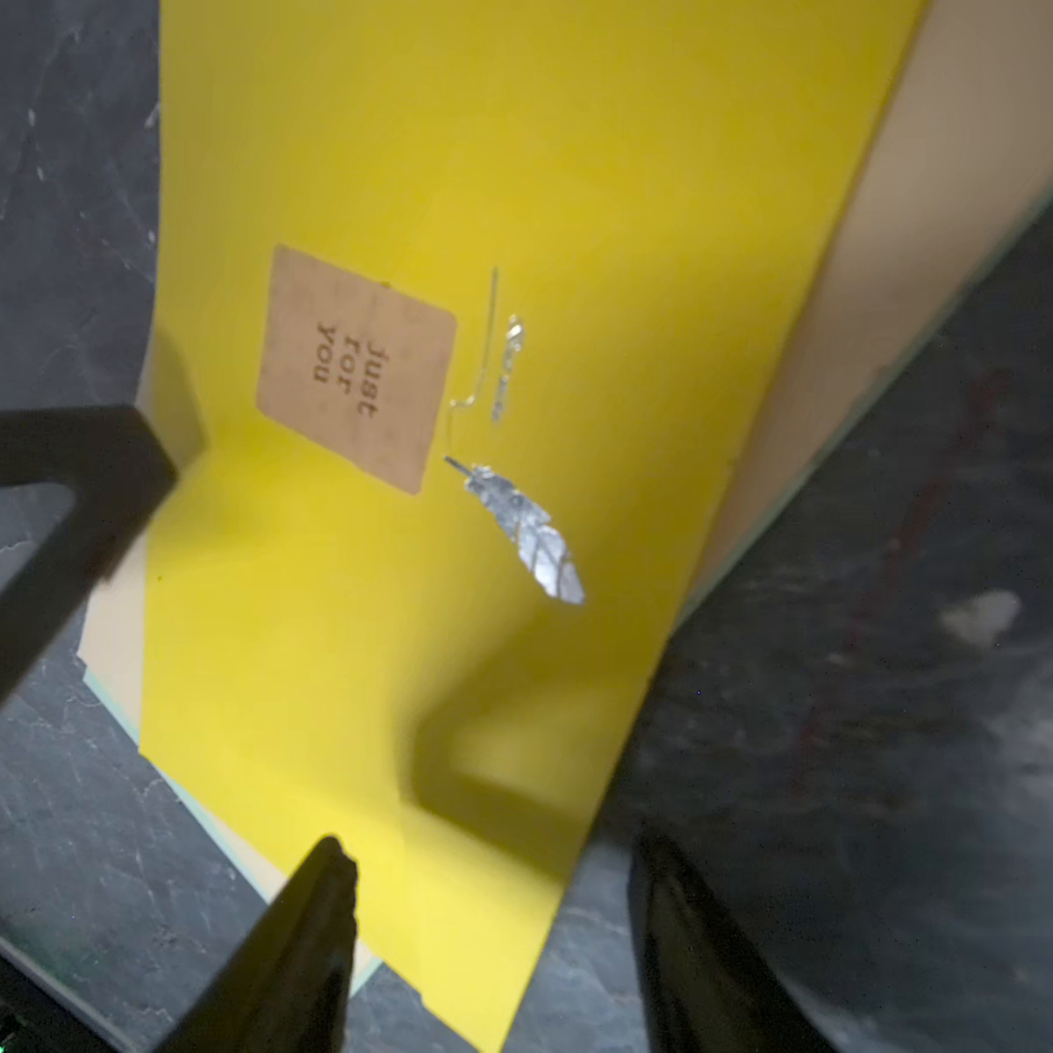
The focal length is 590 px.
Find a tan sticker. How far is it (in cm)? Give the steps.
Position in the image: (354, 341)
Opposite edges: (318, 443), (381, 284)
Apparent span = √((381 − 318)² + (443 − 284)²) = 171 px
Real span ≈ 2.7 cm
Depth = focal length × real span / apparent span = 590 × 2.7 / 171 = 9.3 cm
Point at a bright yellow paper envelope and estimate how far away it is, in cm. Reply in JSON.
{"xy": [612, 151], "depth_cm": 7.1}
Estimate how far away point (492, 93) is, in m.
0.076
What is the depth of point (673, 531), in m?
0.080
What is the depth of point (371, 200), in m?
0.087
